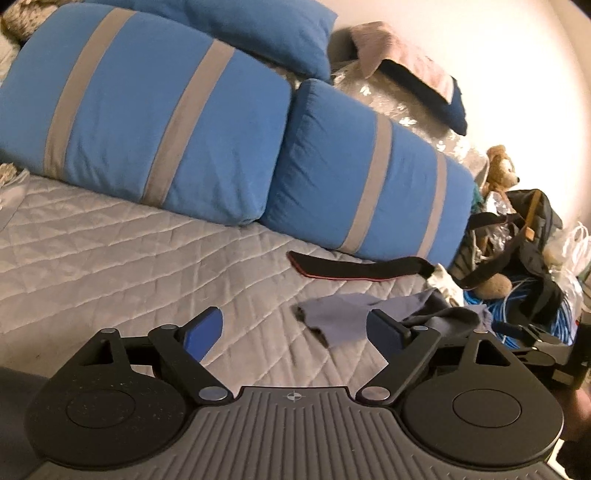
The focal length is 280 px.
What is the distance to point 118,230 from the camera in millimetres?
336

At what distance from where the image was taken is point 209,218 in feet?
1.505

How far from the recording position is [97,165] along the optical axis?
34.0 centimetres

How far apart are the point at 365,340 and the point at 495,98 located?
1.180 meters

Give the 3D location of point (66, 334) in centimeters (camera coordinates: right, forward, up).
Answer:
(-20.4, 17.6, -7.7)

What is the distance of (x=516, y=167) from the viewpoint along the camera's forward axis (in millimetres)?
950

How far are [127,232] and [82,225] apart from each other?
0.071 m

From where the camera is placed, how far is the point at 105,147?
0.332 metres

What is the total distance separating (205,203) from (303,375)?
31.5cm

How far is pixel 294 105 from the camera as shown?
1.630 ft

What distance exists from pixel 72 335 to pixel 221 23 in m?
0.584

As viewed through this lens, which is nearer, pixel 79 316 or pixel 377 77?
pixel 79 316

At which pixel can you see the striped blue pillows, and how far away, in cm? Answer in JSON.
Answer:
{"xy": [148, 121], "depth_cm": 35.1}

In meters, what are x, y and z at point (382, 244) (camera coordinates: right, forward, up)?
(0.199, 0.590, 0.010)

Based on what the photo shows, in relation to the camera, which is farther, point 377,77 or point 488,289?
point 488,289

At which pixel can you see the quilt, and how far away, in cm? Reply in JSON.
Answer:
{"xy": [130, 259], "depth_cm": 30.5}

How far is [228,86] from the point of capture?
400mm

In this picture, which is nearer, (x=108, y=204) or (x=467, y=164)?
(x=108, y=204)

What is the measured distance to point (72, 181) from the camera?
1.117 feet
